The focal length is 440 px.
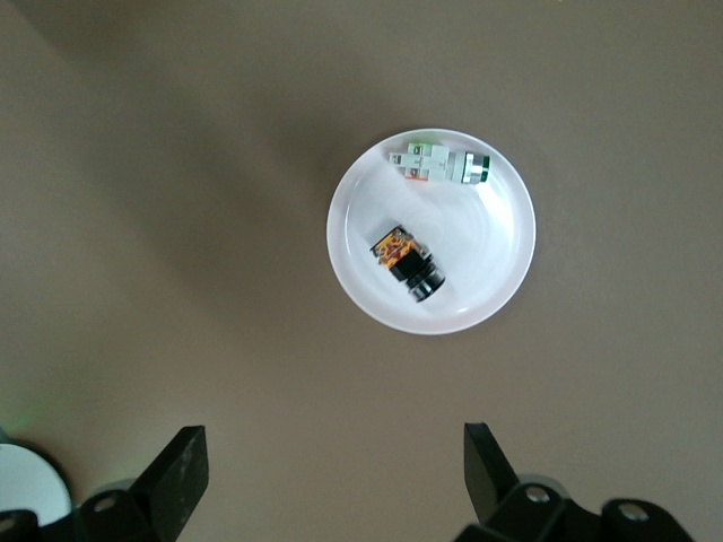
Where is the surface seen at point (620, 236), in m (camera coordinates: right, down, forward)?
(0.223, -0.032, 0.377)

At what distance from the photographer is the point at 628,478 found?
0.425 m

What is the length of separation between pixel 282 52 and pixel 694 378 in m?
0.475

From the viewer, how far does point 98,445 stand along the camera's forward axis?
1.763 ft

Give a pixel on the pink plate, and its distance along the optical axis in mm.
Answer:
(488, 262), 395 mm

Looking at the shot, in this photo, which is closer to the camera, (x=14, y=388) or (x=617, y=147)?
(x=617, y=147)

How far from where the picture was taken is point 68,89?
43.6 centimetres

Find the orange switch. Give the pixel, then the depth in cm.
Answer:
(404, 262), 38.8 cm

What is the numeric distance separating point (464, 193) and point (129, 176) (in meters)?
0.337

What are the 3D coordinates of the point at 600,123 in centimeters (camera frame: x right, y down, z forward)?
(19.6, -12.4, 36.0)

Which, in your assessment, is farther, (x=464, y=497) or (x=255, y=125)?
(x=464, y=497)

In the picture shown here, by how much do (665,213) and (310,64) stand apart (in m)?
0.334

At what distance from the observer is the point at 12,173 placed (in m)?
0.470

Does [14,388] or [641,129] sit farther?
[14,388]

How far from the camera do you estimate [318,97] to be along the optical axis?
1.298 feet

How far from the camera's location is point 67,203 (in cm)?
46.6

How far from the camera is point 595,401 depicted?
41.3cm

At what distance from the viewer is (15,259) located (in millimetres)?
495

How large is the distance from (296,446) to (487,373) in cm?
22.5
